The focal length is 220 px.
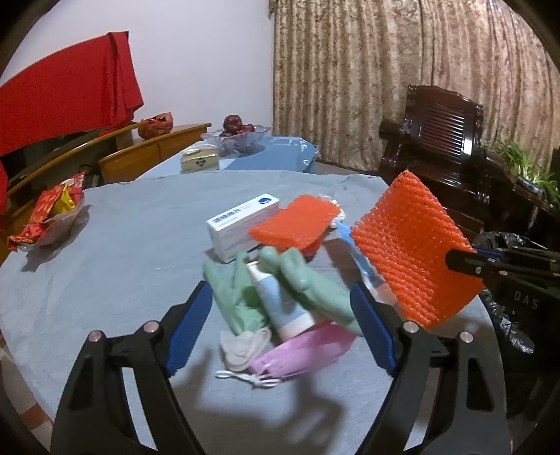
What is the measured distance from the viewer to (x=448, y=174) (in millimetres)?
1126

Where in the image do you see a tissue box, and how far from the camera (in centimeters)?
(199,159), 58.2 centimeters

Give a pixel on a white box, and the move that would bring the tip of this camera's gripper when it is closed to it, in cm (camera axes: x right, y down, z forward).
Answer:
(238,220), offset (-5.4, -4.7, 13.7)

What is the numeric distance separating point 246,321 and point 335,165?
226.1cm

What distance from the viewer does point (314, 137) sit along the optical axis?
223.4cm

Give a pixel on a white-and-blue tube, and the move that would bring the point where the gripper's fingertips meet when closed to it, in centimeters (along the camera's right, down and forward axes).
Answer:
[283,300], offset (0.2, 2.3, 3.7)

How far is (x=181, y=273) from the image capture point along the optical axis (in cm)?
26.8

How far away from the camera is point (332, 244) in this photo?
310mm

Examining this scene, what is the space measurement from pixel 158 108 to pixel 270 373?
6.088 feet

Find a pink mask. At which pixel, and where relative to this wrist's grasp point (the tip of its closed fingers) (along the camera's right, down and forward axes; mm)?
(304, 350), offset (18, 58, 16)

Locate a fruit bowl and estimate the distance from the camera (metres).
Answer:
(238, 138), 0.679 metres

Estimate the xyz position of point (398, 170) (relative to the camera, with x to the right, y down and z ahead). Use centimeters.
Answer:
(70.4, -35.7, 112.3)

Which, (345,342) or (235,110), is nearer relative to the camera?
(345,342)

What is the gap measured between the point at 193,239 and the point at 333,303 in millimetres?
264

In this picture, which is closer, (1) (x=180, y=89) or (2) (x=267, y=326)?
(2) (x=267, y=326)

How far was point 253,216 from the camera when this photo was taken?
282 mm

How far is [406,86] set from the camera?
1.358 m

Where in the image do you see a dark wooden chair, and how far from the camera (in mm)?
[437,133], 1267 mm

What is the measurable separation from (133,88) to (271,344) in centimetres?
146.2

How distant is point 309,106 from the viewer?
207.8 cm

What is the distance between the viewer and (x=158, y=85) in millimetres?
1204

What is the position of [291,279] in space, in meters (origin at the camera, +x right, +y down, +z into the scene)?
(0.007, 0.036, 0.154)
